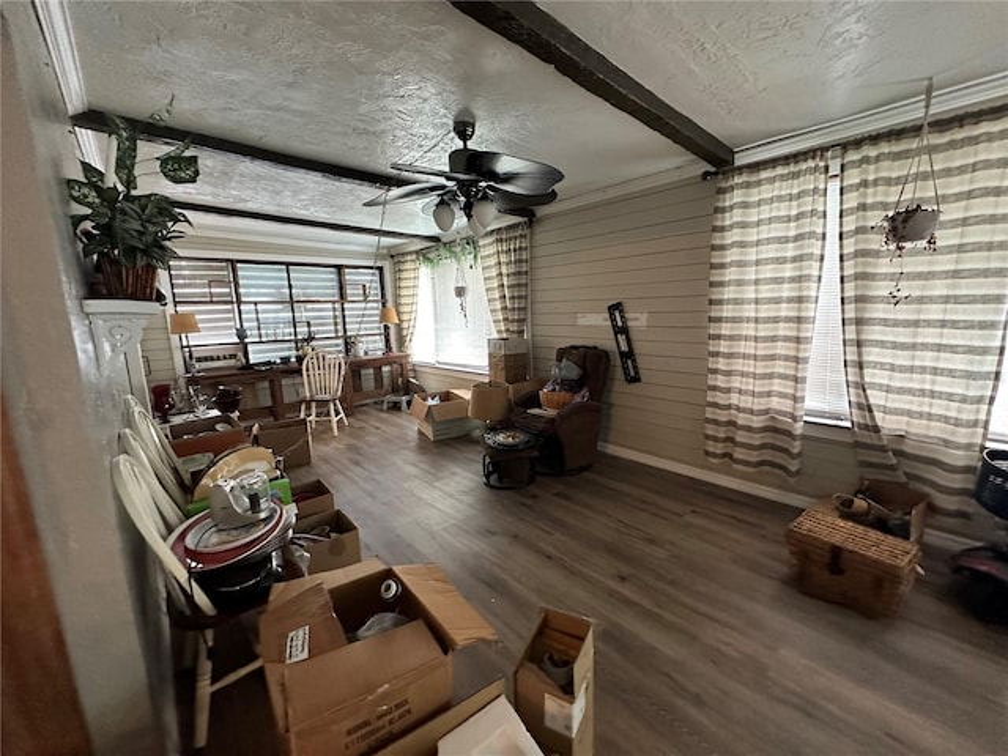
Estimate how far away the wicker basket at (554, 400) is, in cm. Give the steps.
Edges: (538, 395), (573, 397)
Actual span ≈ 32.3 cm
Span in pixels = sqrt((573 - 538)^2 + (397 - 395)^2) = 35 px
Focal length ≈ 390 px
Depth = focal length * actual span / span in pixels = 390 * 32.3 / 35 = 359.9 cm
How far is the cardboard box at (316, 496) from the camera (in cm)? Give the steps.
Edges: (295, 505), (332, 493)
Actual span ≈ 22.2 cm
Span in pixels = sqrt((332 - 295)^2 + (505 - 493)^2) = 39 px
Depth = focal length * actual span / span in pixels = 390 * 22.2 / 39 = 222.0 cm
